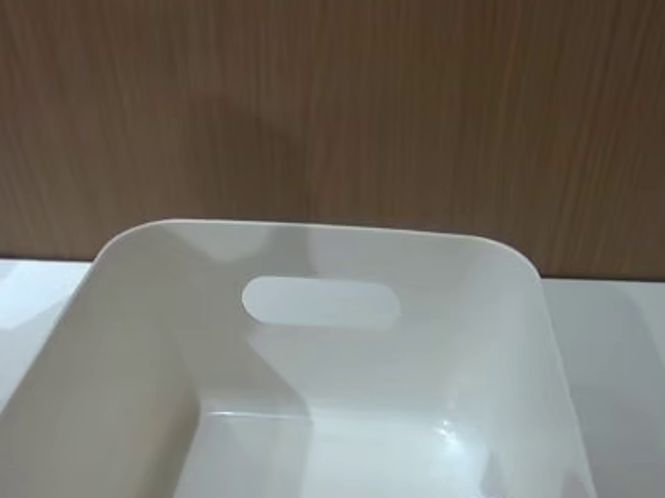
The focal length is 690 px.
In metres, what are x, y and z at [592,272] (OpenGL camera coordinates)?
(0.182, -0.017, -0.489)

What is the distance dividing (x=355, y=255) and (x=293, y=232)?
0.102ft

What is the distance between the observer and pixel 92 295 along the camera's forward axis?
11.70 inches

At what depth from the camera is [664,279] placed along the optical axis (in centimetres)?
48.9

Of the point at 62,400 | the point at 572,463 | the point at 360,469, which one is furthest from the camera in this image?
the point at 360,469

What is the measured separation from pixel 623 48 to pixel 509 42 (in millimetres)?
63

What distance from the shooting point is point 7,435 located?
0.232 metres

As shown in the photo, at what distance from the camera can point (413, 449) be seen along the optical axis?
14.06 inches

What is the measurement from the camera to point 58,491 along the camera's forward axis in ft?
0.853

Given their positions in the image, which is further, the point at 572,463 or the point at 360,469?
the point at 360,469

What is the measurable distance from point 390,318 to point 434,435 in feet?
0.235

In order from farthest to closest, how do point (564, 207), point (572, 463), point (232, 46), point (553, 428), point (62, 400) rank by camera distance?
point (564, 207) → point (232, 46) → point (62, 400) → point (553, 428) → point (572, 463)

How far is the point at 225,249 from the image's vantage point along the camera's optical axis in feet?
1.105

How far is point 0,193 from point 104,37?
14.6cm

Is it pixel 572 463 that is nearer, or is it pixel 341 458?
pixel 572 463

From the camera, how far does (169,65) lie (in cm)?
42.2

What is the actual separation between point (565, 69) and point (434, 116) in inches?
3.08

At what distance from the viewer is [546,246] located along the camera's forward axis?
479 mm

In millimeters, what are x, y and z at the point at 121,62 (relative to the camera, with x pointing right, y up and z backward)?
(-127, 112, -423)

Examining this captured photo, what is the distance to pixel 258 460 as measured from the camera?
355 millimetres

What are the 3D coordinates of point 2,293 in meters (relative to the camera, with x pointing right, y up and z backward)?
(-0.233, -0.032, -0.479)

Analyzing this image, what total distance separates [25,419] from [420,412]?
0.669 feet
